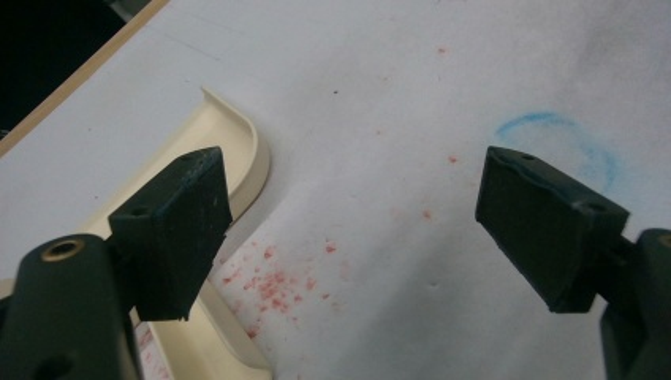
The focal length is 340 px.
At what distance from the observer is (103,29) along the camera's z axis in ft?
4.584

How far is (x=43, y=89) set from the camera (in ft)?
4.679

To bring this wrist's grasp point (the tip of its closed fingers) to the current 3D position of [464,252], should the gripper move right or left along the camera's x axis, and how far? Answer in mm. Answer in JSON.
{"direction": "right", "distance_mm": 46}

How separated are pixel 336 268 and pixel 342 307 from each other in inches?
0.68

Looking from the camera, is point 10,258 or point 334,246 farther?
point 10,258

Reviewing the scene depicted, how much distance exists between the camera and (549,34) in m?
0.169

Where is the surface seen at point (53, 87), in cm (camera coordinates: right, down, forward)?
(-119.7, -43.4, 144.2)

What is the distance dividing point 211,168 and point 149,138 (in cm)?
18.7

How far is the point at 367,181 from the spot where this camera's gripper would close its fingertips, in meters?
0.061

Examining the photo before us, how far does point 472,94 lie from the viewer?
0.169 meters

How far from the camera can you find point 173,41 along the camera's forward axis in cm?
31.3

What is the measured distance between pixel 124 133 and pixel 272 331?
0.211m

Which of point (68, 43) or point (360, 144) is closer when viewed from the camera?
point (360, 144)

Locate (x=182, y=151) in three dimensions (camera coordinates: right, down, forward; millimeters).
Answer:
(-101, -26, 226)

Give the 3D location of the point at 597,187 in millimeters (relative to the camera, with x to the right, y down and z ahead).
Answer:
(99, -1, 129)

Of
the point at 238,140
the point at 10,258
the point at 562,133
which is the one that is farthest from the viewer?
the point at 10,258

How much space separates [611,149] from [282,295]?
14.8 centimetres

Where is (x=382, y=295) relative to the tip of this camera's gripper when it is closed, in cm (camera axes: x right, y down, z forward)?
(1.4, 4.7, 3.2)

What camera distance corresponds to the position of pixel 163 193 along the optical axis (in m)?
0.079

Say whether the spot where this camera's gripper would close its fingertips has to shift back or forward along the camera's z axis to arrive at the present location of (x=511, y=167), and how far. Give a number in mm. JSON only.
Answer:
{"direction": "back", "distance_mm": 20}

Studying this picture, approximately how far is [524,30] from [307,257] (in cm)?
15.9

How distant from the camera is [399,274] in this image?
141mm

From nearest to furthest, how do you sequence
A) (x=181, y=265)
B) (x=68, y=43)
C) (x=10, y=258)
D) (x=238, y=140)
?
1. (x=181, y=265)
2. (x=238, y=140)
3. (x=10, y=258)
4. (x=68, y=43)

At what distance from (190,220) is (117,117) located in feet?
0.836

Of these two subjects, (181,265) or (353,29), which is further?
(353,29)

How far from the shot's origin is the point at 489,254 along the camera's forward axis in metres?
0.132

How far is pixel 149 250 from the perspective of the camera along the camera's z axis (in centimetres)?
7.3
